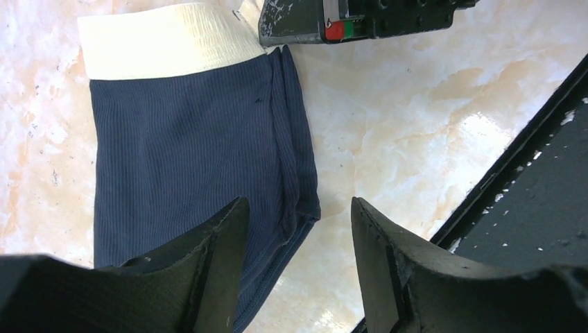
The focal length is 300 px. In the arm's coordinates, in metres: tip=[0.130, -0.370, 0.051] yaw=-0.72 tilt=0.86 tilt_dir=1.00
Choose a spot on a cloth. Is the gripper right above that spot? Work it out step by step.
Cloth: pixel (202, 132)
Going straight down, the gripper lands at: (308, 196)
Error right in the picture ≈ -0.067 m
Error up in the picture ≈ 0.040 m
Picture right, in the arm's axes = (cos(yaw), sin(yaw)) = (cos(-0.72), sin(-0.72)) = (0.752, -0.659)
Picture up, in the arm's axes = (-sin(yaw), cos(yaw)) = (0.659, 0.752)
Move = error right * picture right + error up * picture up = -0.067 * (0.752, -0.659) + 0.040 * (0.659, 0.752) = (-0.024, 0.074) m
Goal = tip + move = (0.130, -0.370) + (-0.024, 0.074) = (0.106, -0.296) m
Length of the move = sqrt((-0.024)^2 + 0.074^2) = 0.078 m
Lined up (within 0.02 m)? 0.078 >= 0.02, so no
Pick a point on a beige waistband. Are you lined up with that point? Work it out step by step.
Beige waistband: pixel (178, 39)
Going straight down, the gripper lands at: (308, 196)
Error right in the picture ≈ -0.072 m
Error up in the picture ≈ 0.091 m
Picture right, in the arm's axes = (cos(yaw), sin(yaw)) = (cos(-0.72), sin(-0.72)) = (0.752, -0.659)
Picture up, in the arm's axes = (-sin(yaw), cos(yaw)) = (0.659, 0.752)
Move = error right * picture right + error up * picture up = -0.072 * (0.752, -0.659) + 0.091 * (0.659, 0.752) = (0.006, 0.116) m
Goal = tip + move = (0.130, -0.370) + (0.006, 0.116) = (0.136, -0.254) m
Length of the move = sqrt(0.006^2 + 0.116^2) = 0.116 m
Lined up (within 0.02 m)? 0.116 >= 0.02, so no
